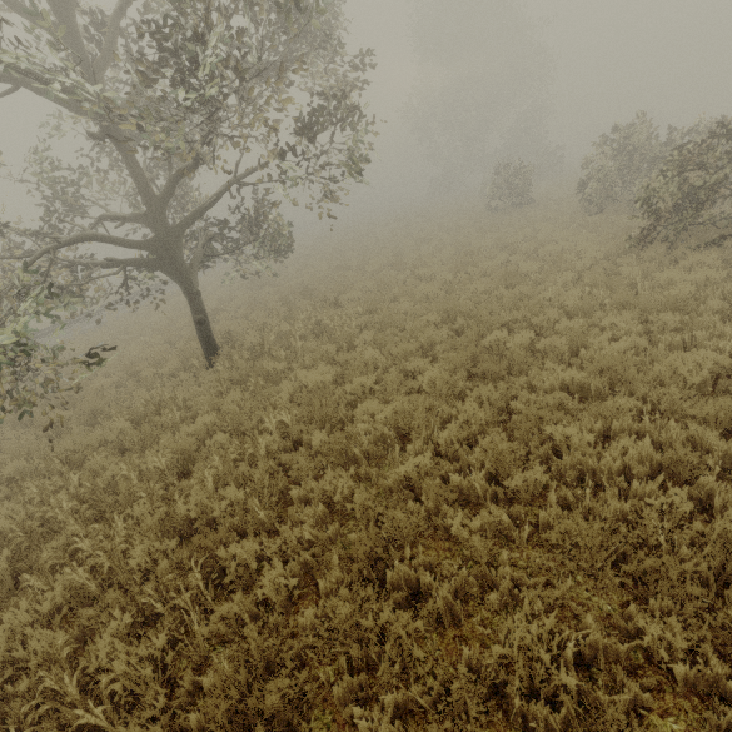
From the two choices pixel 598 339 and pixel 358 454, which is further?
pixel 598 339

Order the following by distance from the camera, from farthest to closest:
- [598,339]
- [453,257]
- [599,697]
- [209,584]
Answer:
[453,257]
[598,339]
[209,584]
[599,697]

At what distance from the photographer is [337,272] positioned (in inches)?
730

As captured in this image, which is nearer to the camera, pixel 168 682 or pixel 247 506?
pixel 168 682

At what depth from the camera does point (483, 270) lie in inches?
525

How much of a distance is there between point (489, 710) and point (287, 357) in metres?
8.45

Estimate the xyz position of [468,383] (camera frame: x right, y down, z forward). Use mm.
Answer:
(1795, 303, 6904)

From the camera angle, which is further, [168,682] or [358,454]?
[358,454]

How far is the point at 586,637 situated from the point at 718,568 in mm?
1371

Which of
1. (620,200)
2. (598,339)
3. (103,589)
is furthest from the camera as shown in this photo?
(620,200)

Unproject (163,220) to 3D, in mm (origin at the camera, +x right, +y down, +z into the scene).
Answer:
(-5097, -3667, 10285)

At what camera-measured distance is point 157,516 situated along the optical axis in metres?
5.25

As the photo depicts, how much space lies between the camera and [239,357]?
411 inches

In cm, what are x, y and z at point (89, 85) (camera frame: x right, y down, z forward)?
(-408, -415, 606)

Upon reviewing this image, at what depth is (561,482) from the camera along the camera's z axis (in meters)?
4.63

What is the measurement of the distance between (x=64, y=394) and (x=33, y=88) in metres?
7.41

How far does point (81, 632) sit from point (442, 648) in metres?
4.03

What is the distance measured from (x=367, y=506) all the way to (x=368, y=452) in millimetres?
1208

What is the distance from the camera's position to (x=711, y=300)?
7282 mm

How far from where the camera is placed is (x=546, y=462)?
5135mm

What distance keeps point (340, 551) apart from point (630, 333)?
642 cm
